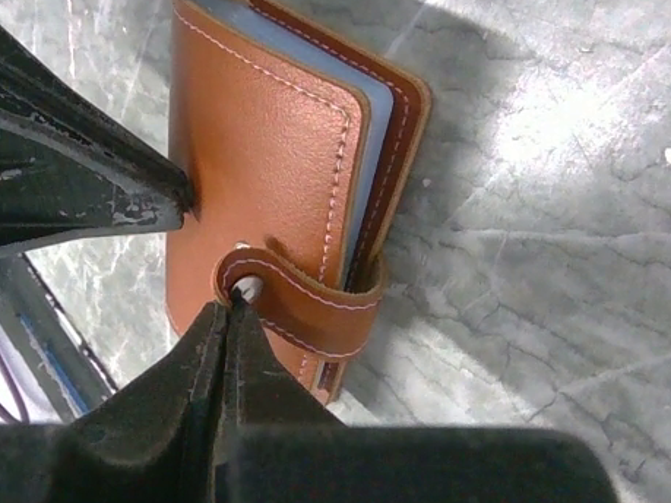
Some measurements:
<question>quick check: the spot at x=271, y=299 or the spot at x=136, y=386 closer to cam?</question>
<answer>spot at x=136, y=386</answer>
<question>what is distance between the spot at x=136, y=386 and the spot at x=592, y=335
I need it in millimetres. Digits only.</question>
<answer>82</answer>
<question>Distance of the spot at x=573, y=8 from the lens? I need it in millimetres. Digits only.</question>
<answer>105</answer>
<question>checking depth order, the spot at x=475, y=322 or the spot at x=307, y=84 nearer the camera?</question>
<answer>spot at x=307, y=84</answer>
<question>The spot at x=541, y=142 and the spot at x=307, y=84: distance? I need it in millimetres. Digits only.</question>
<answer>43</answer>
